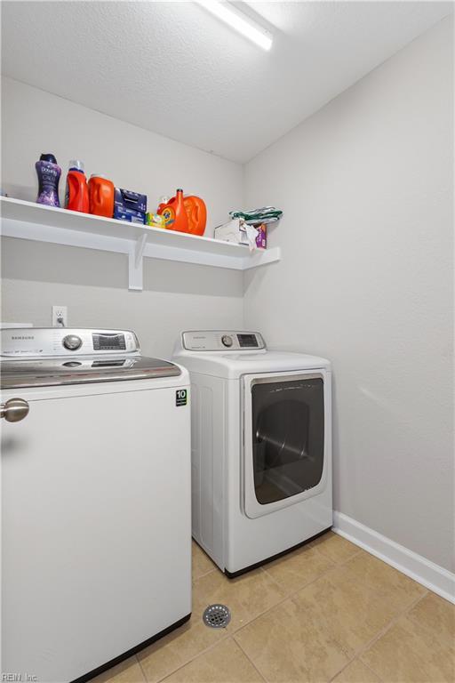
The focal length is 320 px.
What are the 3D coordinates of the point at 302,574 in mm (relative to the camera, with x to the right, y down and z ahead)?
(355, 1100, 1499)

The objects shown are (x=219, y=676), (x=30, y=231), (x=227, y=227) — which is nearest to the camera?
(x=219, y=676)

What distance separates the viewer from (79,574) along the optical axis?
0.97 metres

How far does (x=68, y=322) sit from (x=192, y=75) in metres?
1.48

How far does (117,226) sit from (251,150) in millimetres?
1270

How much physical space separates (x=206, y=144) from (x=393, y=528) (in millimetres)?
2610

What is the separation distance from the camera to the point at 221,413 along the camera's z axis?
4.81 ft

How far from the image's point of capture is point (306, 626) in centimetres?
123

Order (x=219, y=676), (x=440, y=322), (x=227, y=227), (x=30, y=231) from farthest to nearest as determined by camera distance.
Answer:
1. (x=227, y=227)
2. (x=30, y=231)
3. (x=440, y=322)
4. (x=219, y=676)

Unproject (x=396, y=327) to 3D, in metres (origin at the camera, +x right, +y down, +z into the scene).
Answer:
(0.82, -0.07, 1.54)

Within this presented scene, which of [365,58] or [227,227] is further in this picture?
[227,227]

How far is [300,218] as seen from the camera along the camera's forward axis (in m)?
2.04

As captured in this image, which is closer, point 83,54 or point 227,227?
point 83,54

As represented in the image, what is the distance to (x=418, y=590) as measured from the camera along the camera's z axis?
1.39 m

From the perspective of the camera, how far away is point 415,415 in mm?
1473

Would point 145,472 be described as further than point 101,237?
No

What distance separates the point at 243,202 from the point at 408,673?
274cm

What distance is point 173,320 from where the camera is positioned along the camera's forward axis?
7.19 ft

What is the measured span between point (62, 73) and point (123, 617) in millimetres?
2438

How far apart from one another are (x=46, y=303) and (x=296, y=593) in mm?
1882

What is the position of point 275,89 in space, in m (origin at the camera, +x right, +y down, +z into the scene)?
(0.27, -1.41, 1.77)

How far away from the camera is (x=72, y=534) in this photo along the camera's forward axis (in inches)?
37.7

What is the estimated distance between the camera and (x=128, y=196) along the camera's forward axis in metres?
1.78
